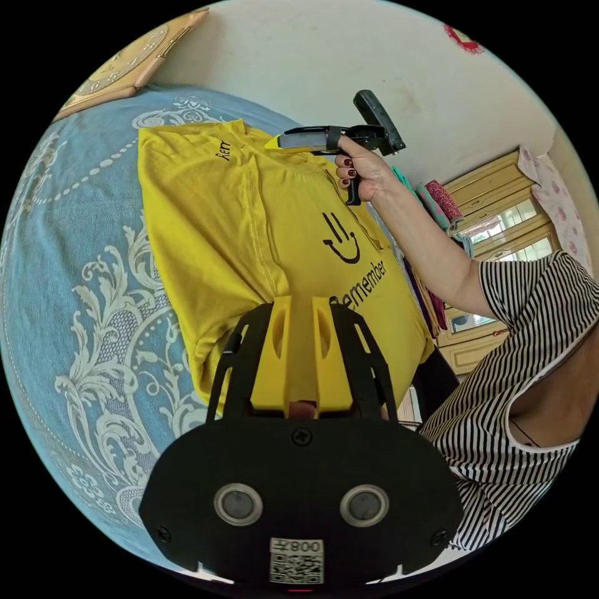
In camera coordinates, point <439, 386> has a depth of 0.628 meters.
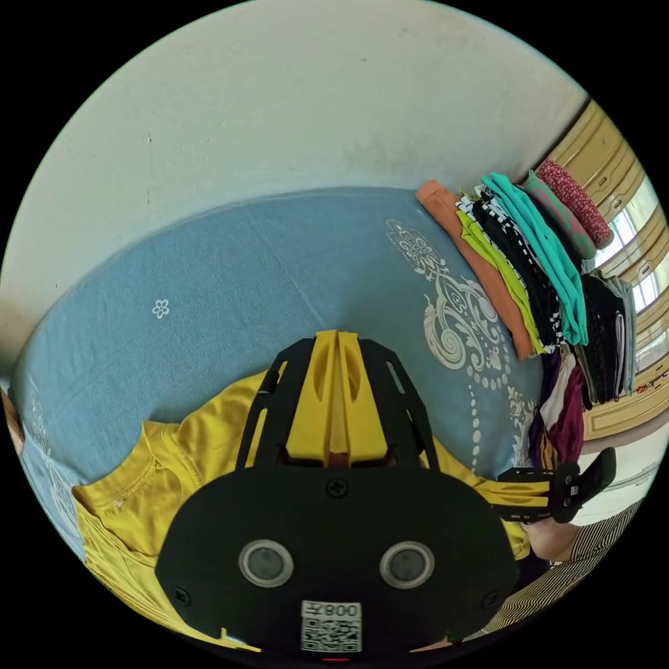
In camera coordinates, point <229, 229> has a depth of 0.278 meters.
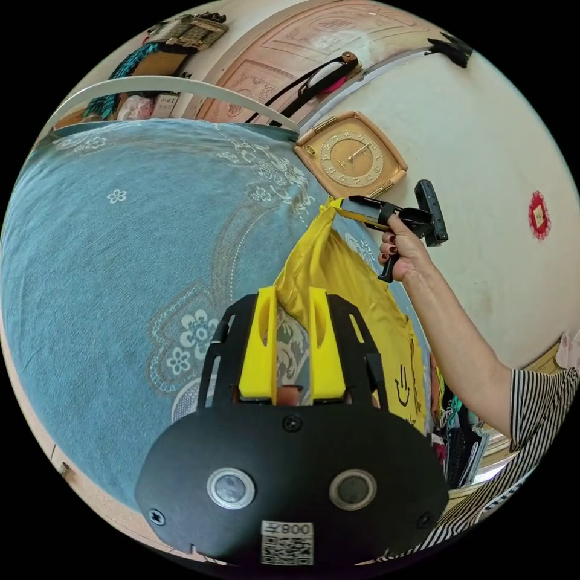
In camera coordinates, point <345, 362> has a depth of 0.073 meters.
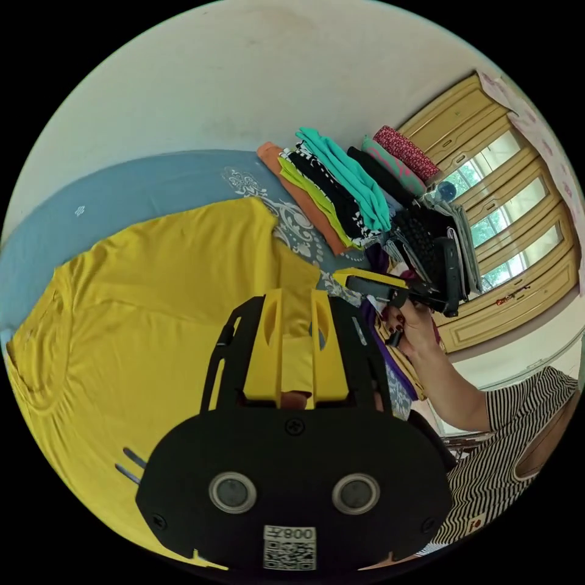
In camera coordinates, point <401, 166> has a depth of 0.713 meters.
